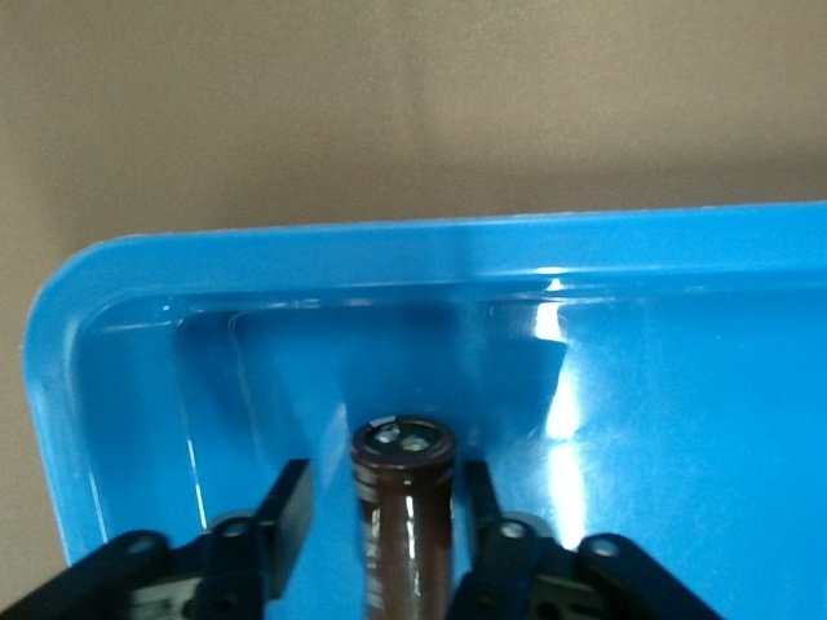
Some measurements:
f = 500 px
**Question:** how much sideways and how much vertical for the gripper to target the tray at (118, 388)
No need to be exact. Write numbers in words.
**Answer:** Left: seventy millimetres / up: forty-five millimetres

**Question:** Please report the distance between the fingertips and the brown electrolytic capacitor at (402, 504). No need to be exact. Write numbers in words.
**Answer:** Forty millimetres

